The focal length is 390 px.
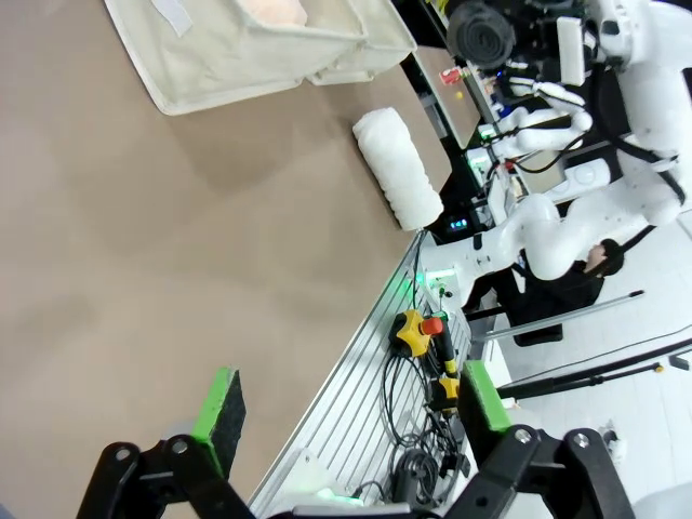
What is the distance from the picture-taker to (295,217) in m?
0.46

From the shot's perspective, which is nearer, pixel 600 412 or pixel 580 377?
pixel 580 377

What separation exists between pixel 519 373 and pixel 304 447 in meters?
2.60

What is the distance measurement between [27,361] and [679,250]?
4.04m

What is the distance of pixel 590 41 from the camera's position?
35.2 cm

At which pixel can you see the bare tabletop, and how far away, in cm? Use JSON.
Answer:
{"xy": [163, 239], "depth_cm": 30.3}

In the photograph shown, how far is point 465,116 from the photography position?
223.2 centimetres

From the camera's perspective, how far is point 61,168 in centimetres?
23.6

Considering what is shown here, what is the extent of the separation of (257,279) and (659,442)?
8.238 ft

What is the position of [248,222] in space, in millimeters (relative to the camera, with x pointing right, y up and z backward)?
(-100, 44, -391)

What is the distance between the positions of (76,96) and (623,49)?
1.943 ft

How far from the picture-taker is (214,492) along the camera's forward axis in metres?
0.08

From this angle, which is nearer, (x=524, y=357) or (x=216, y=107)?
(x=216, y=107)

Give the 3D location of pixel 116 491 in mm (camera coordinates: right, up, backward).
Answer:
(-58, -57, -75)

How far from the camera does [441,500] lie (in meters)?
0.79

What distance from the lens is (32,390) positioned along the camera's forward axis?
183mm

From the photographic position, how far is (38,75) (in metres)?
0.22
